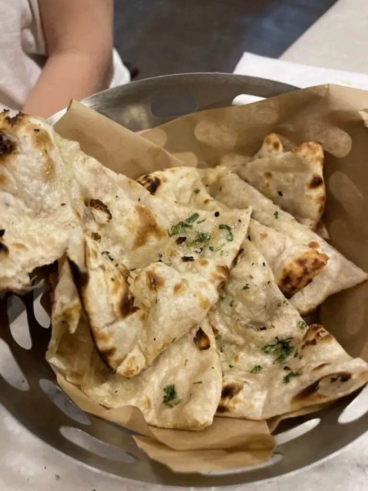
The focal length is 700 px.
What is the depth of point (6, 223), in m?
0.412
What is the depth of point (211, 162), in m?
0.551
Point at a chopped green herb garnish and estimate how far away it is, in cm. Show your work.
Pixel: (279, 349)
Edge pixels: (262, 350), (293, 346)
Size in pixels = sqrt((293 - 262)^2 + (350 - 346)^2) = 31 px
Physical size ≈ 2.0 cm
Depth = focal length * physical size / size in pixels = 700 * 2.0 / 31 = 45.2 cm
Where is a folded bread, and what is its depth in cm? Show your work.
Pixel: (147, 391)
Edge pixels: (52, 330), (218, 403)
Size in pixels = sqrt((218 - 52)^2 + (403 - 330)^2) = 181 px
Physical size ≈ 10.9 cm
Depth = focal length * physical size / size in pixels = 700 * 10.9 / 181 = 42.2 cm
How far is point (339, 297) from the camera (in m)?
0.479
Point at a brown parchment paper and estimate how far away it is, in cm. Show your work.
Pixel: (155, 439)
Edge pixels: (96, 112), (201, 469)
Size in pixels = sqrt((201 - 96)^2 + (469 - 112)^2) = 372 px
Physical size ≈ 21.8 cm
Depth = focal length * physical size / size in pixels = 700 * 21.8 / 372 = 41.0 cm
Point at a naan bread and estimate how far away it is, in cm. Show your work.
Pixel: (154, 224)
Edge pixels: (61, 151), (233, 259)
Size in pixels = sqrt((233 - 61)^2 + (259 - 151)^2) = 203 px
Physical size ≈ 13.4 cm
Depth = focal length * physical size / size in pixels = 700 * 13.4 / 203 = 46.2 cm
